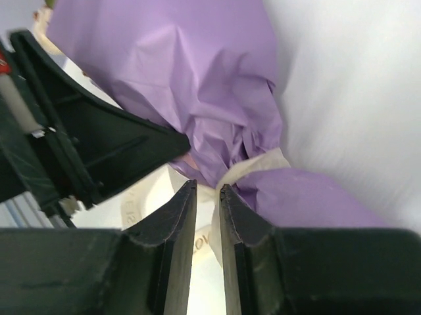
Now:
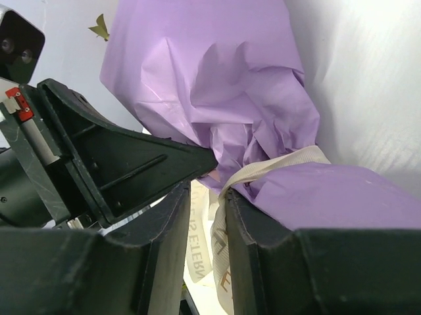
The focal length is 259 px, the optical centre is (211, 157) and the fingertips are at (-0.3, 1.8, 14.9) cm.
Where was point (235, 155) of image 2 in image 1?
[218, 149]
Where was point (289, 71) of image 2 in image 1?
[264, 81]
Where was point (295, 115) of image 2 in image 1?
[264, 119]
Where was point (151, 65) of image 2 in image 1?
[149, 46]
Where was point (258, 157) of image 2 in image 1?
[240, 154]
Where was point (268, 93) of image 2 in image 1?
[246, 96]
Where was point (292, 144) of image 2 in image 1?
[259, 143]
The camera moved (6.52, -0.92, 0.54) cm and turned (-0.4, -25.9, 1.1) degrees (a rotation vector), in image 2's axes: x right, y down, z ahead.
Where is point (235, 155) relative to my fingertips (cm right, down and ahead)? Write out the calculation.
In image 1: (218, 149)
Lens distortion: small
With the camera's turn undone = (218, 149) rotated by (0.4, 25.9, -1.1) degrees = (345, 145)
Disparity in x = 345 − 235 = 110 px
Pixels from centre = 345 − 211 = 134 px
Depth = (focal length × move right − pixels from centre × move ahead) / disparity = (259 × 6.52 − 134 × 0.54) / 110 = (1688.68 − 72.36) / 110 = 1616.32 / 110 = 14.7 cm
Right of the camera = (x − centre x) × depth / focal length = (235 − 211) × 14.7 / 259 = 1.4 cm
Down from the camera = (y − centre y) × depth / focal length = (155 − 157) × 14.7 / 259 = -0.1 cm
From the fingertips = (right, down, depth) − fingertips = (1.4, -0.1, 14.7) − (-0.3, 1.8, 14.9) = (1.7, -1.9, -0.2) cm
Between the fingers? maybe
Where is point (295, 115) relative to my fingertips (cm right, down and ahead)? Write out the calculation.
In image 1: (264, 119)
Lens distortion: small
With the camera's turn undone = (264, 119) rotated by (0.4, 25.9, -1.1) degrees = (409, 105)
Disparity in x = 409 − 295 = 114 px
Pixels from centre = 409 − 211 = 198 px
Depth = (focal length × move right − pixels from centre × move ahead) / disparity = (259 × 6.52 − 198 × 0.54) / 114 = (1688.68 − 106.92) / 114 = 1581.76 / 114 = 13.9 cm
Right of the camera = (x − centre x) × depth / focal length = (295 − 211) × 13.9 / 259 = 4.5 cm
Down from the camera = (y − centre y) × depth / focal length = (115 − 157) × 13.9 / 259 = -2.3 cm
From the fingertips = (right, down, depth) − fingertips = (4.5, -2.3, 13.9) − (-0.3, 1.8, 14.9) = (4.8, -4.1, -1.0) cm
Between the fingers? no
